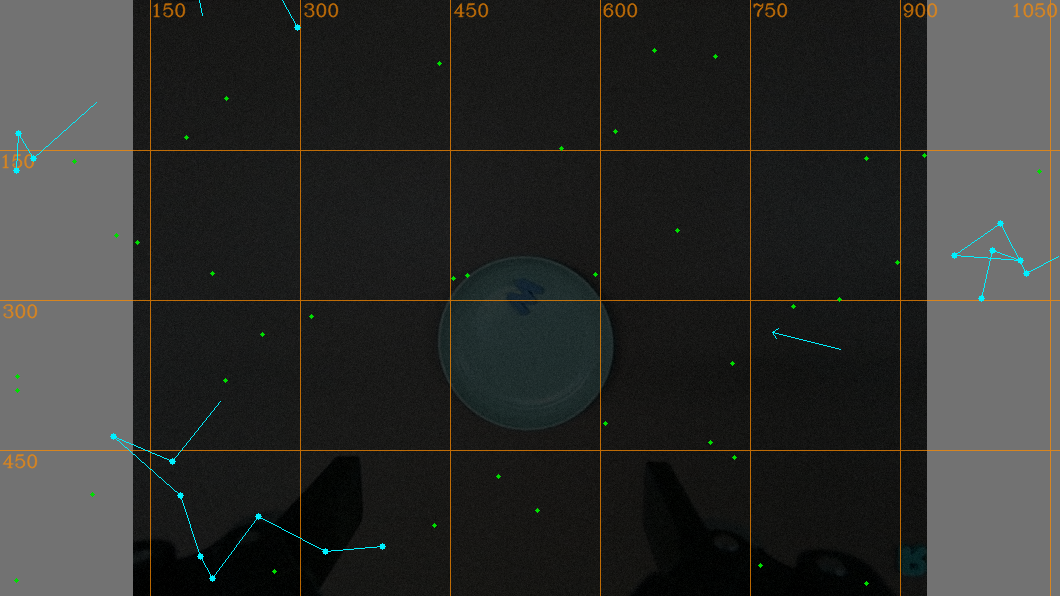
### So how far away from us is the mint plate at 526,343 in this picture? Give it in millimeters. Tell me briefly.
I'd say 563 millimeters.

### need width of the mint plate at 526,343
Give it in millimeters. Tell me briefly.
Just about 200 millimeters.

